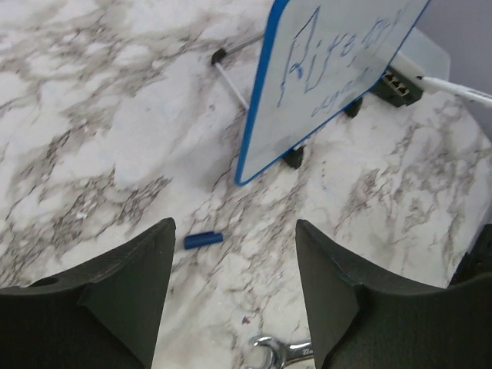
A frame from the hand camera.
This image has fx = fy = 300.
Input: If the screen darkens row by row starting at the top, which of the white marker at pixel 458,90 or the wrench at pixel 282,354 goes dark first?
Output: the white marker
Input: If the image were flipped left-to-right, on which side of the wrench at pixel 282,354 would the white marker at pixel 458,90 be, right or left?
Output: left
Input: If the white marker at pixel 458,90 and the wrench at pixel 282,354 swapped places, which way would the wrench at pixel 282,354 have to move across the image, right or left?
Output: right
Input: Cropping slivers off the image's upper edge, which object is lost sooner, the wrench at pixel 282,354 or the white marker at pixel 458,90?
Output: the white marker
